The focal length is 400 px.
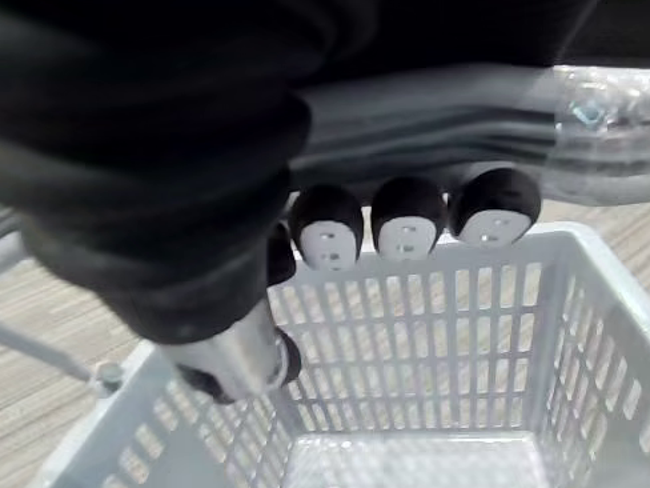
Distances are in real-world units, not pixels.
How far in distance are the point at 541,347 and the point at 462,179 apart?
23.9 cm

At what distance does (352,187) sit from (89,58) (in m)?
0.06

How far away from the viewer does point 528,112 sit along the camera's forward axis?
0.07 metres

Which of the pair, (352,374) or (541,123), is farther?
(352,374)

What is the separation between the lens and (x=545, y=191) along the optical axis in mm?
85

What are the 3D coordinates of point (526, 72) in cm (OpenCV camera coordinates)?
(3.7, -3.1, 7.5)

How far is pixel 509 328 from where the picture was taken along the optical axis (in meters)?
0.28

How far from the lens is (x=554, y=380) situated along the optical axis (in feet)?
0.92

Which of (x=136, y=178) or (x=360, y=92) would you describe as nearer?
(x=136, y=178)

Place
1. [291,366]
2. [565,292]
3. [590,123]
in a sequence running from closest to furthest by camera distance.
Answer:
[590,123], [291,366], [565,292]

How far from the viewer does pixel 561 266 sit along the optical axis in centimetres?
24.2

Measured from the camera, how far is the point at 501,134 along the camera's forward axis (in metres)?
0.08

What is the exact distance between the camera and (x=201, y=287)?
0.210 feet

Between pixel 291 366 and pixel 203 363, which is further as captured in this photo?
pixel 291 366

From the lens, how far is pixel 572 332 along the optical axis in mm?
239

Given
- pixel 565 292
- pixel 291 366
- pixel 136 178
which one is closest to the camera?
pixel 136 178

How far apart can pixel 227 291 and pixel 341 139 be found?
0.04m

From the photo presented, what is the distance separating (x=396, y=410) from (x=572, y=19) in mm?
322

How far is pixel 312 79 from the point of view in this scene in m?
0.08

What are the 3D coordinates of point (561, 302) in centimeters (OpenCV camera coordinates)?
(15.0, 3.7, 25.1)

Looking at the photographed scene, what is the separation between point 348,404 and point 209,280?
0.31m

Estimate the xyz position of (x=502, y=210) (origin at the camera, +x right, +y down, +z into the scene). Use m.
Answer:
(0.037, -0.007, 0.085)

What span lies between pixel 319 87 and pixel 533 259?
0.703 feet
